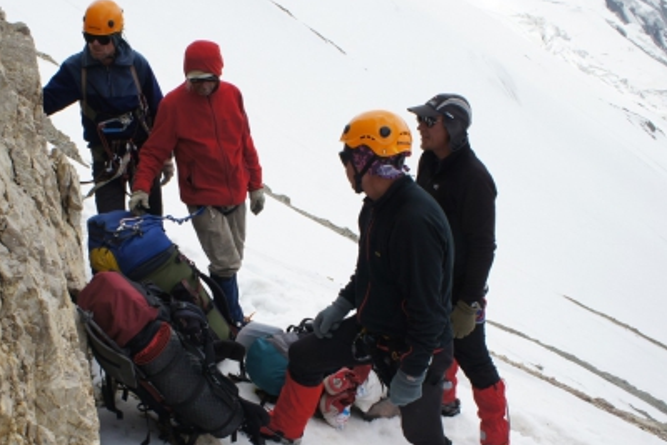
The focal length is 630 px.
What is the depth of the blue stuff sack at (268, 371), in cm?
416.0
